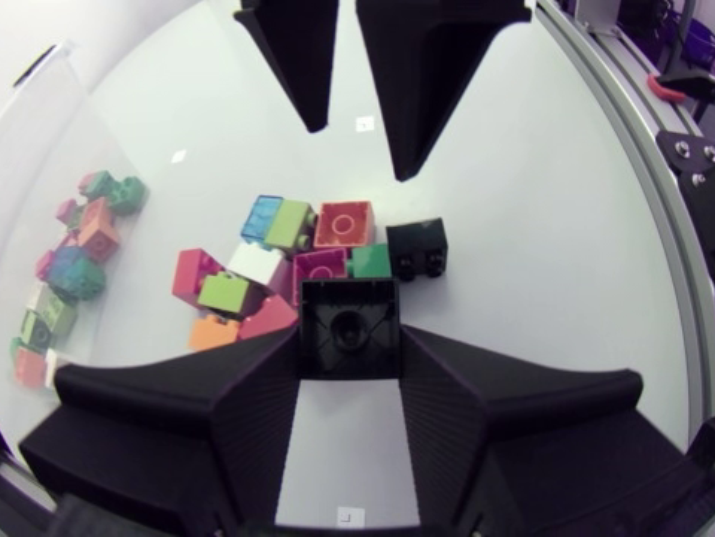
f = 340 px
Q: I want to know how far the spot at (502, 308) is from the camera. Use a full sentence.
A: From the lens, the spot at (502, 308) is about 18.2 cm away.
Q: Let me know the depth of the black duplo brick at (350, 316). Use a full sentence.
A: From the lens, the black duplo brick at (350, 316) is about 10.4 cm away.
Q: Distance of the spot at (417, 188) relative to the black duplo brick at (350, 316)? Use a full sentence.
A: The distance separating the black duplo brick at (350, 316) and the spot at (417, 188) is roughly 14.8 cm.
